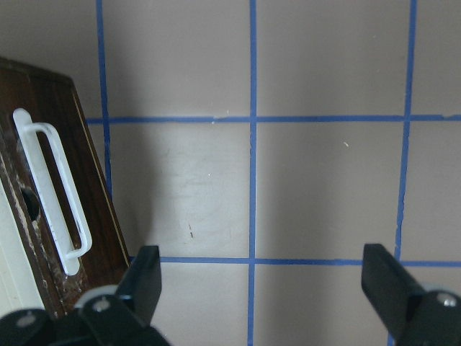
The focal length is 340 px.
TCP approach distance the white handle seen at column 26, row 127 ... 22.5 centimeters
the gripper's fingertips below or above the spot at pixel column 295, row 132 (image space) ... below
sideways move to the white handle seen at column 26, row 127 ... left 25.2 centimeters
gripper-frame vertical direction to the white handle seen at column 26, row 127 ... up
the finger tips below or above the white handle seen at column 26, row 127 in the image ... below
